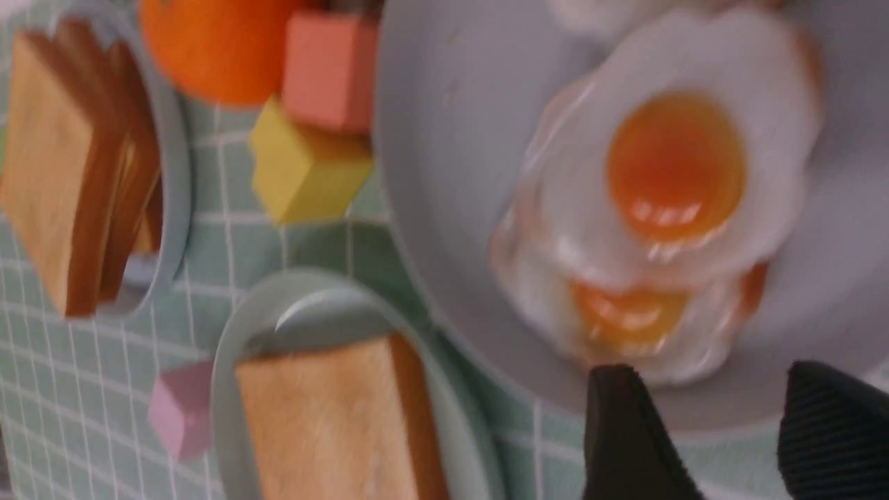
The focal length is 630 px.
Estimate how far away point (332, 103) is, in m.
0.23
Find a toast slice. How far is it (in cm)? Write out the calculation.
Position in the image: (66, 146)
Edges: (51, 299), (72, 65)
Span in pixels = sqrt((72 - 51)^2 + (299 - 65)^2) = 235 px
Physical span: about 13.5 cm
Distance from the camera = focal length * physical span / span in pixels = 630 * 13.5 / 235 = 36.2 cm
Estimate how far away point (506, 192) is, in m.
0.22
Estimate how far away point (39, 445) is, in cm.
62.8
